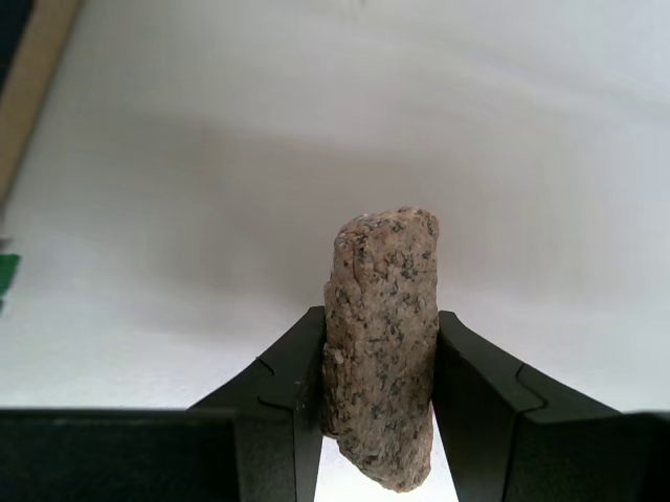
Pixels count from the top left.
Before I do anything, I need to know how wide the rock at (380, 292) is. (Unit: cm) About 2.5 centimeters.
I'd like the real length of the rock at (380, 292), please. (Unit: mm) Roughly 59 millimeters.
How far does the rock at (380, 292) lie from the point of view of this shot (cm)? The depth is 8.2 centimeters.
